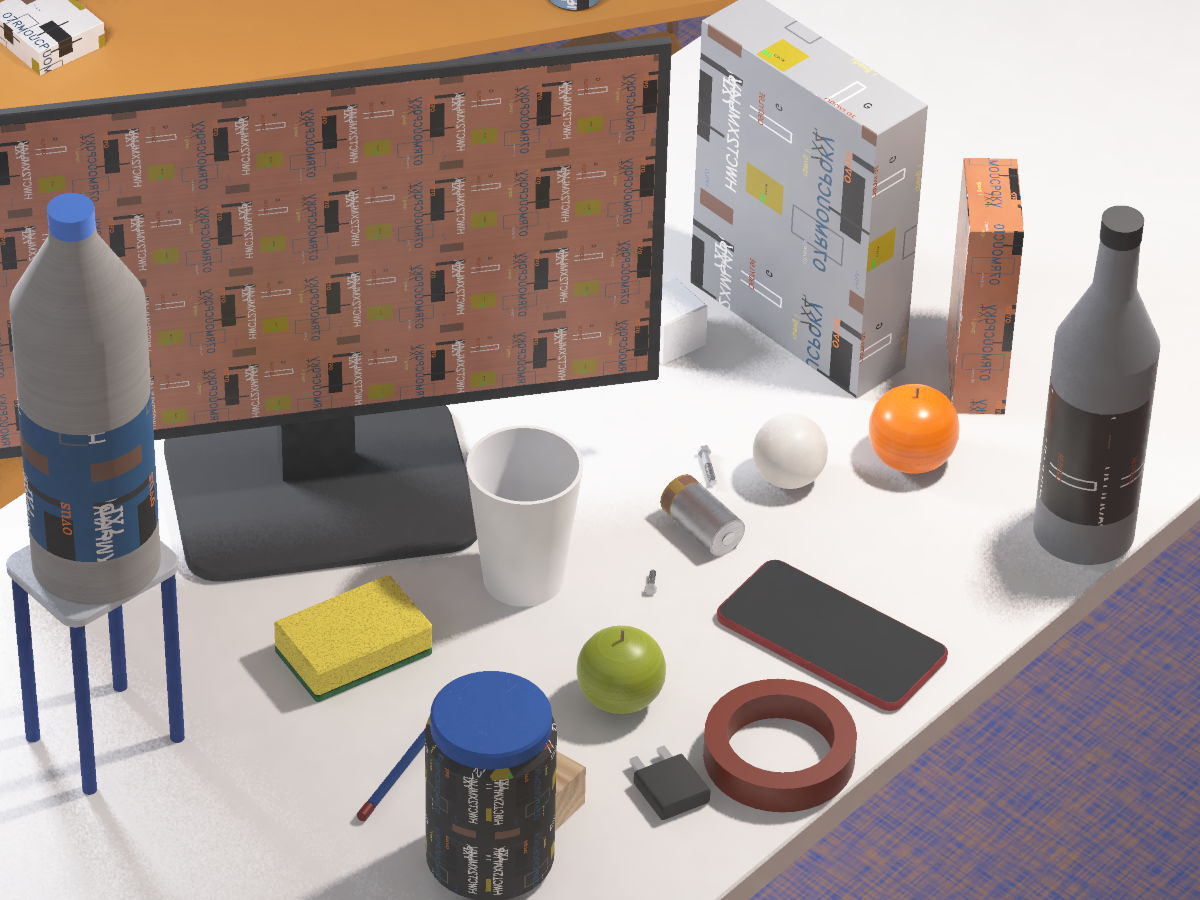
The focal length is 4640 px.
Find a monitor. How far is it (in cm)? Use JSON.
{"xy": [358, 278], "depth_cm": 333.9}
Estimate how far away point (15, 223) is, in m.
3.24
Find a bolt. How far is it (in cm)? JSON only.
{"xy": [708, 466], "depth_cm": 349.6}
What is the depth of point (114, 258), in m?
2.99
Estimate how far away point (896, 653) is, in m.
3.35
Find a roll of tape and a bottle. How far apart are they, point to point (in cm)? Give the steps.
Roll of tape: at (771, 783), depth ≈ 323.3 cm
Bottle: at (1099, 407), depth ≈ 333.1 cm
Gap across the image ≈ 35.5 cm
Depth gap = 333.1 − 323.3 = 9.8 cm
Straight-line distance = √(gap across the image² + depth gap²) = √(35.5² + 9.8²) = 36.8 cm
